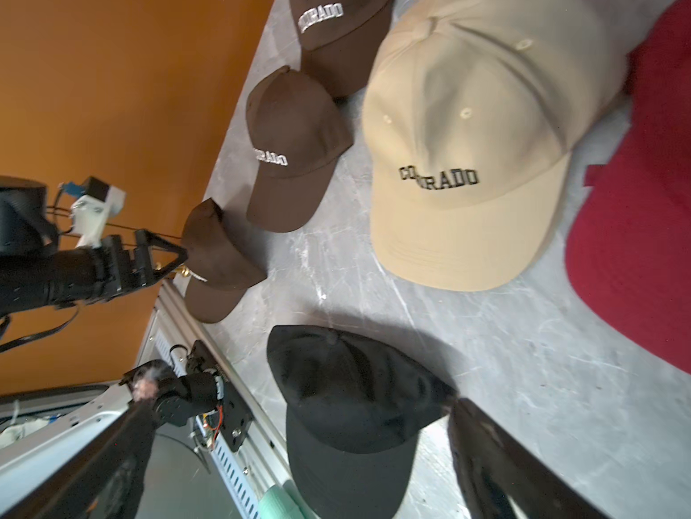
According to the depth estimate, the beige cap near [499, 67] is 8.6 inches from the camera.
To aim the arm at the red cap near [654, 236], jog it 9.3 inches to the right and 0.1 inches up.
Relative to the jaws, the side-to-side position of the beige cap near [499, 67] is 5.6 inches to the right.
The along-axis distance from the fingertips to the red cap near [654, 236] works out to 4.8 inches.
